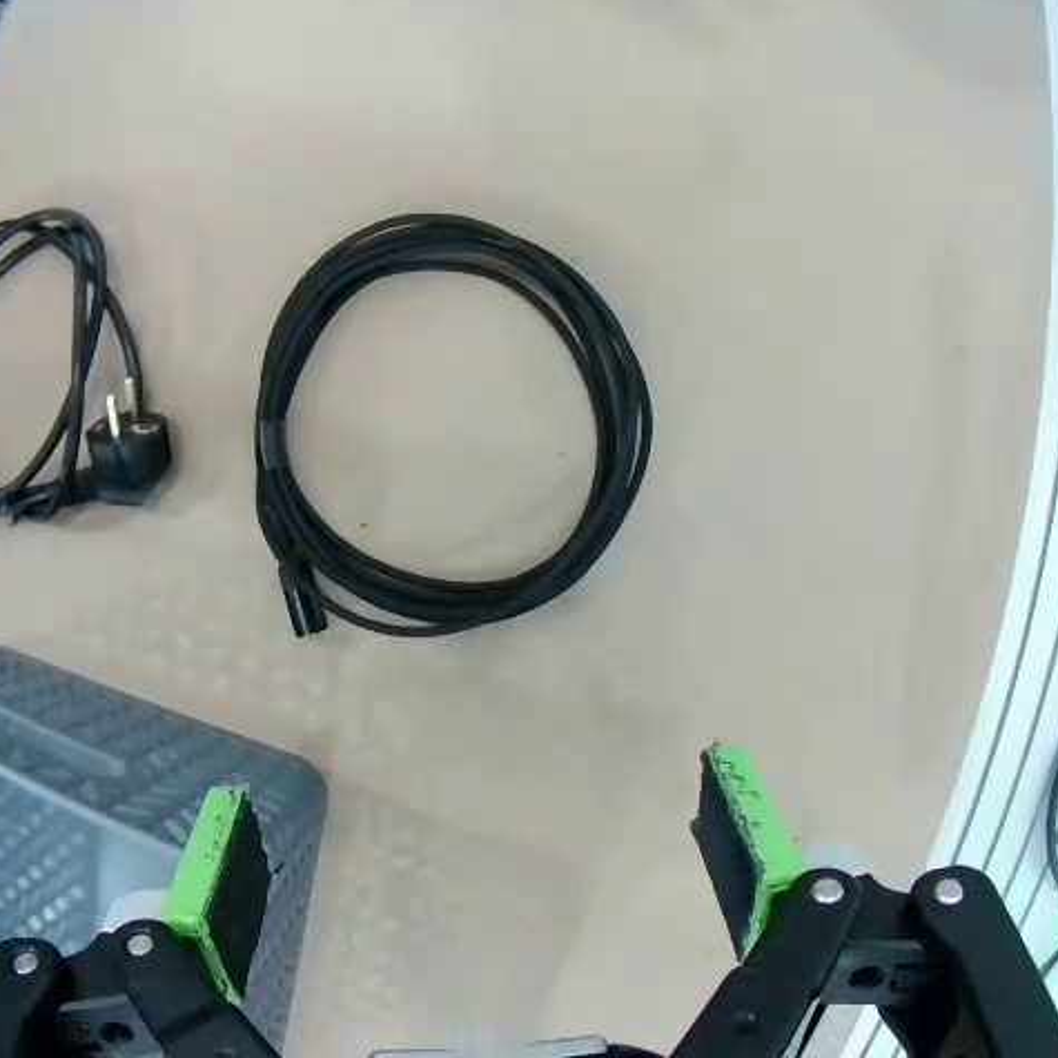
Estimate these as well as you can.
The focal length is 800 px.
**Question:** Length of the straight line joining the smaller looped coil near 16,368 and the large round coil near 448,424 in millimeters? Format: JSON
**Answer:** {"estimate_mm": 225}

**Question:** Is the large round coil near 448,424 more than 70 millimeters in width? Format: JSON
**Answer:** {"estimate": true}

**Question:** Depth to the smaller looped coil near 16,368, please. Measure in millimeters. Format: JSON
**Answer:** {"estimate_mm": 347}

